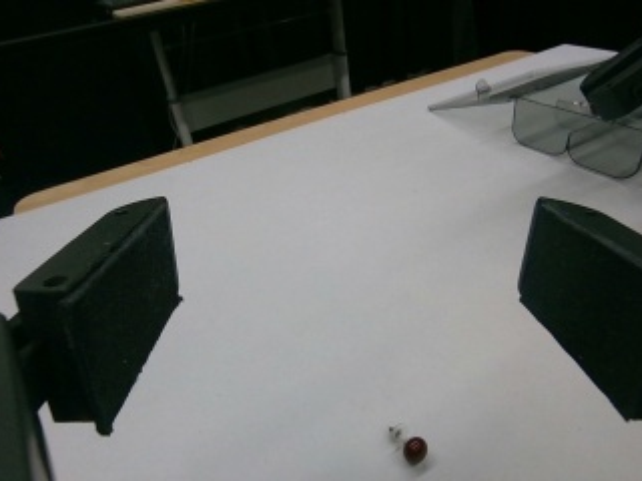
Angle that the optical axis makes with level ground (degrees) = 35
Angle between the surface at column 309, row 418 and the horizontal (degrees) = 0
